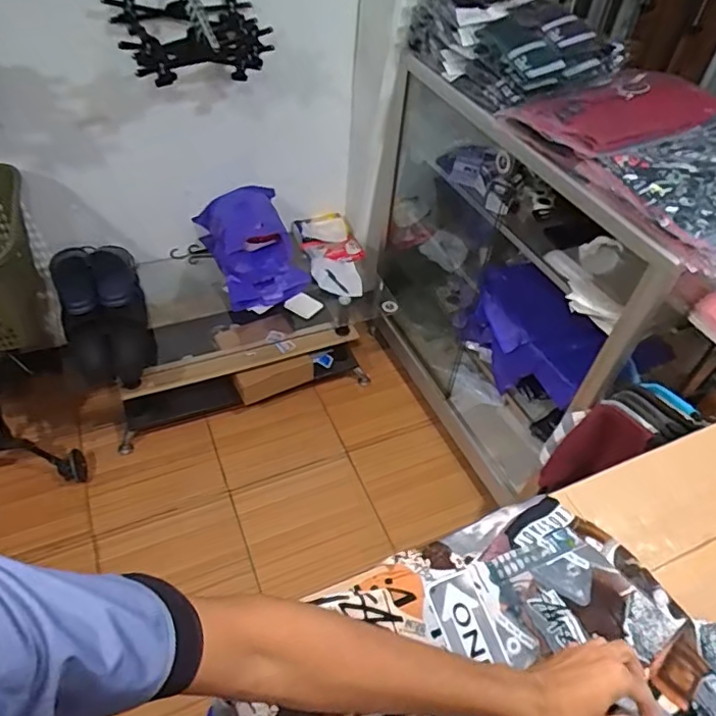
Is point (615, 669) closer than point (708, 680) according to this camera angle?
Yes

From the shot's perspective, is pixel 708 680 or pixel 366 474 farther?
pixel 366 474

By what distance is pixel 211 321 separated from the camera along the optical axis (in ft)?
6.270

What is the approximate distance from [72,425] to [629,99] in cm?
180.0

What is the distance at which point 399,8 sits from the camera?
1.426 metres

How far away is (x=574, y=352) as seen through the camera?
1405mm

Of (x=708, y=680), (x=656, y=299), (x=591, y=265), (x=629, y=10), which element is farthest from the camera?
(x=629, y=10)

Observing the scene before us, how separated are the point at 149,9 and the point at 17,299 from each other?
0.748m

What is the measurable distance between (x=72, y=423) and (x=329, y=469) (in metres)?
0.854

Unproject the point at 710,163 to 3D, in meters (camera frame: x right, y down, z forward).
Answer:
(0.631, -0.348, 1.016)

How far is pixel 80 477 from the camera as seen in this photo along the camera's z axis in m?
1.687

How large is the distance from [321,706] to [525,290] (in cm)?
121.2

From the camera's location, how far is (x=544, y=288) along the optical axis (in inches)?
56.09

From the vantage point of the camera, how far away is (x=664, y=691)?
546mm

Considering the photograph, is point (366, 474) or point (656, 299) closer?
point (656, 299)

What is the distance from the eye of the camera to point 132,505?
172.1 centimetres

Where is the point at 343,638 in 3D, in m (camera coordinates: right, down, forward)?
(-0.011, 0.215, 0.431)

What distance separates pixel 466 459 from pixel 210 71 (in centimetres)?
137.1

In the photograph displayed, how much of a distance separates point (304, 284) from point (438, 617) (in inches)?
51.33

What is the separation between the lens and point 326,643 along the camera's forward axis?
1.392 feet

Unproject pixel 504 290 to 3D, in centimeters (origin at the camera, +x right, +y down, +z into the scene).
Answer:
(39.2, -18.1, 151.5)

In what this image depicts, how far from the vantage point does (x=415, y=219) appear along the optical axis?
210.7 cm

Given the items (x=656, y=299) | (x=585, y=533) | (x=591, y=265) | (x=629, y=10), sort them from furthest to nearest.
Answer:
(x=629, y=10) → (x=591, y=265) → (x=656, y=299) → (x=585, y=533)
